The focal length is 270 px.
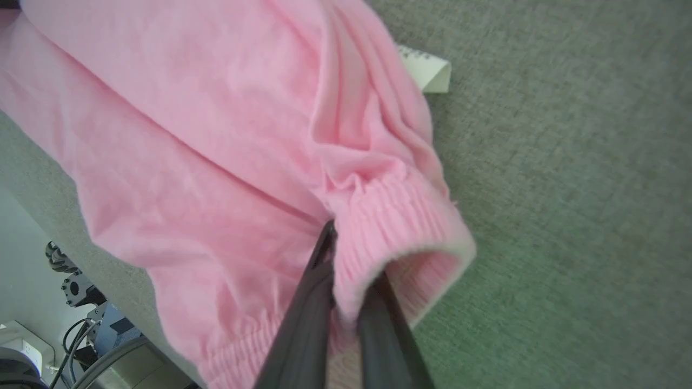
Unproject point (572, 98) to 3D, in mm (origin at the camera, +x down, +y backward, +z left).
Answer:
(-30, -80, -71)

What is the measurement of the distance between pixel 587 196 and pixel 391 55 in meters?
0.076

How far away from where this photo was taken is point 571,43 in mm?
79

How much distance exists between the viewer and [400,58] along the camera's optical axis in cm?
8.5

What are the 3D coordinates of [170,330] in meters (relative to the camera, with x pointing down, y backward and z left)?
(0.058, -0.111, 0.073)

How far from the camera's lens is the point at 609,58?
0.252 ft

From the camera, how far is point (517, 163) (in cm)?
8.5

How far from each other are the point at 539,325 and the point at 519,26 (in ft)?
0.322

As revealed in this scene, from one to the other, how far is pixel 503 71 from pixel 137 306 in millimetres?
222

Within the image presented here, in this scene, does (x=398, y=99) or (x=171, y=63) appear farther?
(x=171, y=63)

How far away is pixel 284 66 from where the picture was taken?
94mm

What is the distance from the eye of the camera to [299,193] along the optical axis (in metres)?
0.107

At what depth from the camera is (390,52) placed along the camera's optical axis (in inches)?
3.30

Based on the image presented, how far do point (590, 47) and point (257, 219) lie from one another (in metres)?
0.130

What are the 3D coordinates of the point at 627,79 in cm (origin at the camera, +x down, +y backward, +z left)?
(-3.5, -7.6, -8.6)

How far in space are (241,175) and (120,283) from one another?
124 millimetres

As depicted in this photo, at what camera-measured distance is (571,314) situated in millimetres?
84

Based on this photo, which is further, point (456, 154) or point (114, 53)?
point (114, 53)

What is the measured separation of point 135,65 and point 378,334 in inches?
6.19

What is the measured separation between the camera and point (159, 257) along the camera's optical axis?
11.8cm

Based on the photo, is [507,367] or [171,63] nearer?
[507,367]
